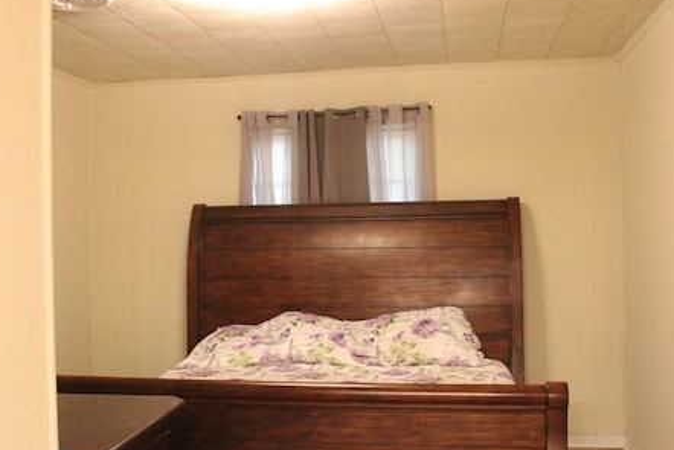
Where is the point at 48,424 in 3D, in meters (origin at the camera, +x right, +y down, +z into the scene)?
(-0.45, 0.31, 1.15)

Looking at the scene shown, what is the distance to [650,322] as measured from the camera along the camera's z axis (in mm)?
3739

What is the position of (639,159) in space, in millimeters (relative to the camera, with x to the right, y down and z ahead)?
(1575, -341, 3919)

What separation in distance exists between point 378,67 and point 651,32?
5.10 ft

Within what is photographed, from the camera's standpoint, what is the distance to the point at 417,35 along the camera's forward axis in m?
3.78

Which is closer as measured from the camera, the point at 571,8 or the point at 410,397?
the point at 410,397

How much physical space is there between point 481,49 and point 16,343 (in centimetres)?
348

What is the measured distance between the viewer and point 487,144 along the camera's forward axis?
14.6 ft

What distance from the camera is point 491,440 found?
2.63m

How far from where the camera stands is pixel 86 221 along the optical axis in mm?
4752

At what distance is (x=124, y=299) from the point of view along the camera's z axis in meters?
4.79

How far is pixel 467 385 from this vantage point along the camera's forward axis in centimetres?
266

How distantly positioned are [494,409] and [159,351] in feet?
8.92

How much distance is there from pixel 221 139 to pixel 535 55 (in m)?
1.96

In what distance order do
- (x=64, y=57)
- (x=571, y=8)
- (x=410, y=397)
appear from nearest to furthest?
(x=410, y=397)
(x=571, y=8)
(x=64, y=57)

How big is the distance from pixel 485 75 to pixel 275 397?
2.55 metres

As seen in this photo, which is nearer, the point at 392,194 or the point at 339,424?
the point at 339,424

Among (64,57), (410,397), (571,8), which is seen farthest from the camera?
(64,57)

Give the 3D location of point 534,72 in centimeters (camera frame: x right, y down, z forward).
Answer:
(116, -90, 441)

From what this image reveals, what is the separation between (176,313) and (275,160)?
45.8 inches

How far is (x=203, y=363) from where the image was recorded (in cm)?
376

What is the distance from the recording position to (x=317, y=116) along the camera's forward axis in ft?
14.8

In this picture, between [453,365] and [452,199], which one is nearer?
[453,365]
